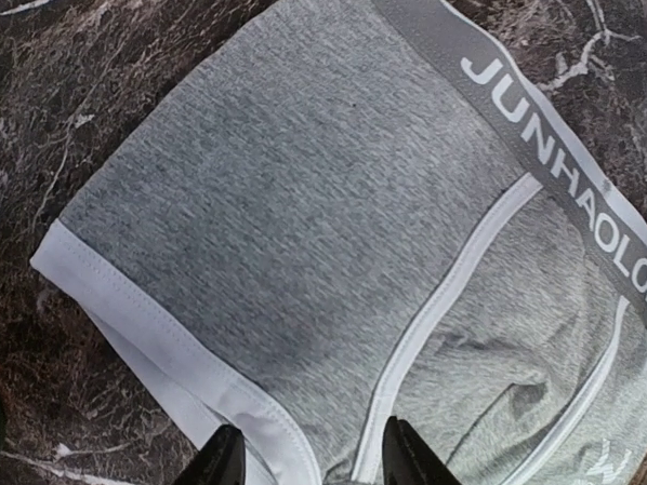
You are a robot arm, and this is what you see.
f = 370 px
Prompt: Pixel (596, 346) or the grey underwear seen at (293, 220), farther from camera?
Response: Pixel (596, 346)

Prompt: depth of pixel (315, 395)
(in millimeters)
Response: 134 millimeters

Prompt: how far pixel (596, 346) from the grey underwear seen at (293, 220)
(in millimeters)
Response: 166 millimeters

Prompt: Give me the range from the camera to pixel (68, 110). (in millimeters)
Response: 114 millimeters

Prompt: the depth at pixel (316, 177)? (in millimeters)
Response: 130 millimeters

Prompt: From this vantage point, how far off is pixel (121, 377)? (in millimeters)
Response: 122 millimeters

